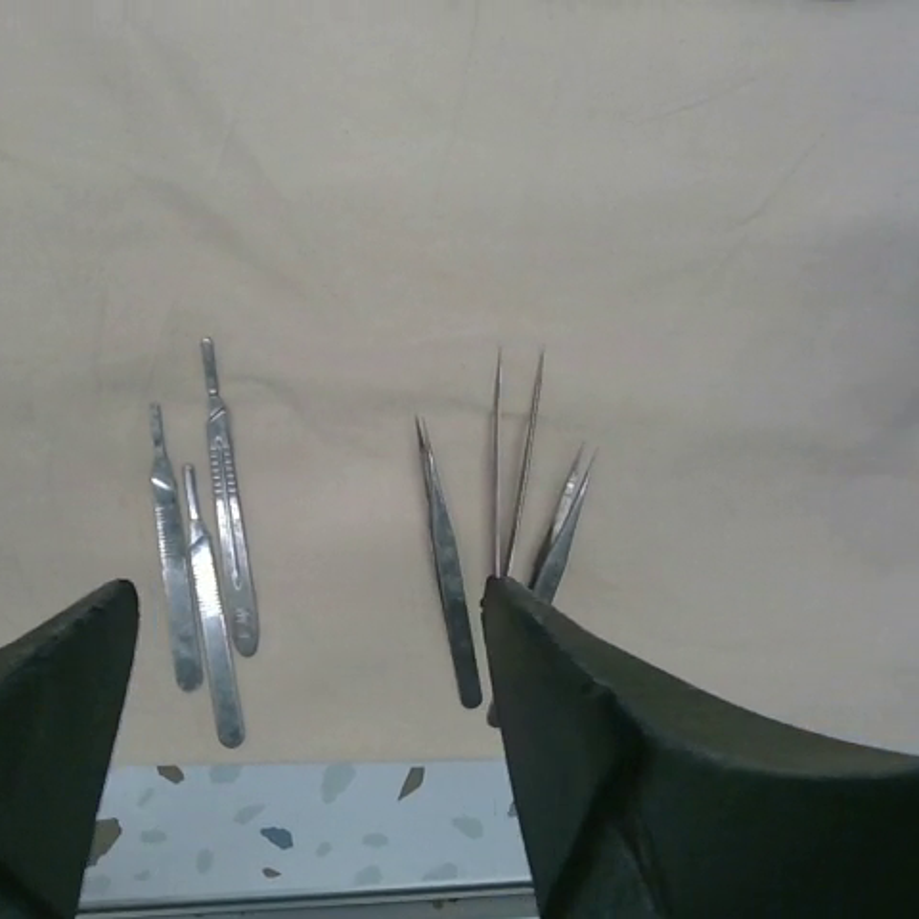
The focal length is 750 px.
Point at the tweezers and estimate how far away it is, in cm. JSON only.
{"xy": [445, 550], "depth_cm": 32.1}
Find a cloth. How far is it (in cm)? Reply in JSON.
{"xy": [692, 200], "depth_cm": 31.2}
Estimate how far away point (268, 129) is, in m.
0.30
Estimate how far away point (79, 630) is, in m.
0.12
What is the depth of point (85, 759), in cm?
11.6
